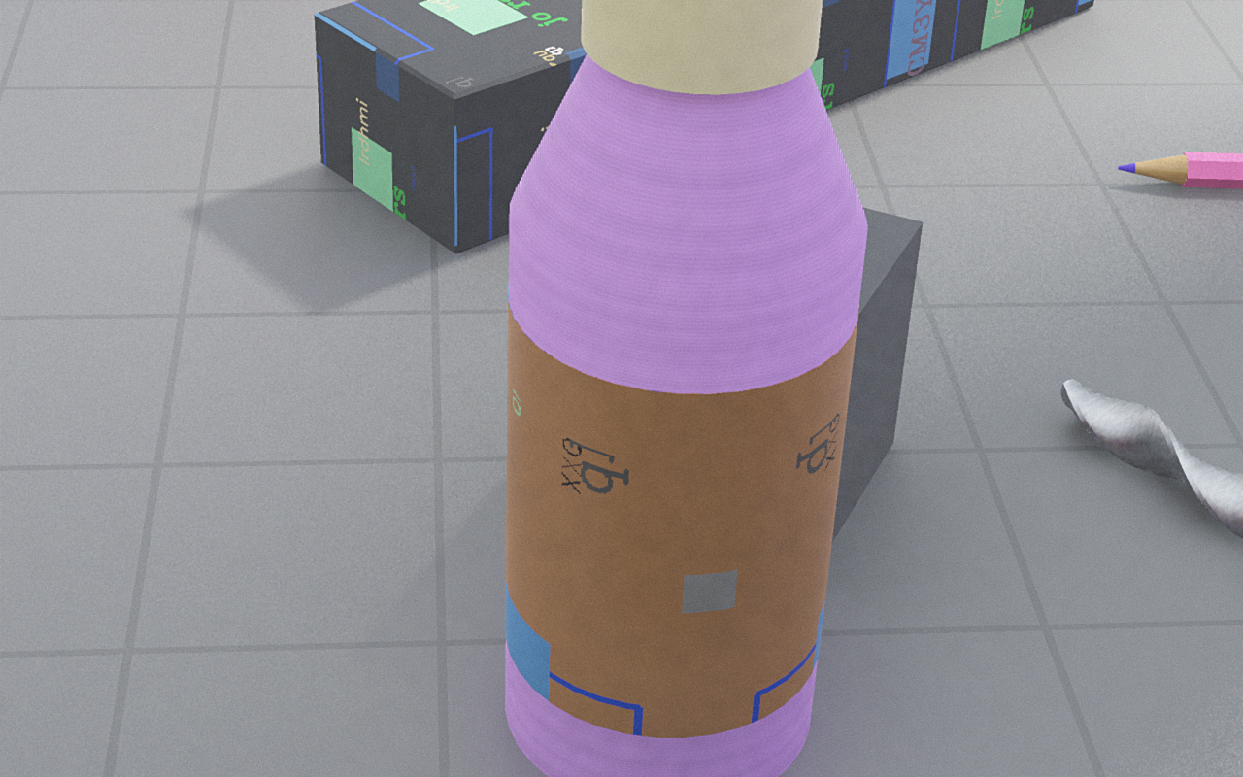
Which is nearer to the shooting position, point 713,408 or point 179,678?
point 713,408

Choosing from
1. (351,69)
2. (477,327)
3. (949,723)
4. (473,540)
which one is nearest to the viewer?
(949,723)

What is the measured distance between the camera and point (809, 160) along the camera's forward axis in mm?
272

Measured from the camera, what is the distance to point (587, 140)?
270 millimetres

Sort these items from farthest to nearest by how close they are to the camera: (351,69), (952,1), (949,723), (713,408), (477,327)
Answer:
1. (952,1)
2. (351,69)
3. (477,327)
4. (949,723)
5. (713,408)

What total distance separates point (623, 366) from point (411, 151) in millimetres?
181

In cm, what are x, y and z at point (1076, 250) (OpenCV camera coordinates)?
(9.6, -2.9, 45.7)

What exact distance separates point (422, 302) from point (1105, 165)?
0.536 feet

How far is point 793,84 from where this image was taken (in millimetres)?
269

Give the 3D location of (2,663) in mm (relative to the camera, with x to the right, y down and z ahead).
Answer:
(-97, 43, 339)

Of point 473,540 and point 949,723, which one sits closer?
point 949,723

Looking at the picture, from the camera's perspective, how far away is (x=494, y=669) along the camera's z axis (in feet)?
1.12

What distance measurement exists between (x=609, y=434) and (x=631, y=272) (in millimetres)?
24

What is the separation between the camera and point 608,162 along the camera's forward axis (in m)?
0.27

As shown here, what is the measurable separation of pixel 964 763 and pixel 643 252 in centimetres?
10.8

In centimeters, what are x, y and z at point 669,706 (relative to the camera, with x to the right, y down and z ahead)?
(0.7, 4.5, 30.5)

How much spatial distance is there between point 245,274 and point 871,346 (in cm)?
14.2

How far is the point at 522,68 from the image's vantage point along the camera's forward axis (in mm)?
436

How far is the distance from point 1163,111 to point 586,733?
0.876 feet

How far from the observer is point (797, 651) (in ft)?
1.02

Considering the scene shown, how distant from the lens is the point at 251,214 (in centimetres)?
45.7

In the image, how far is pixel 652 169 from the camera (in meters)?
0.27

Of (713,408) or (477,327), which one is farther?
(477,327)
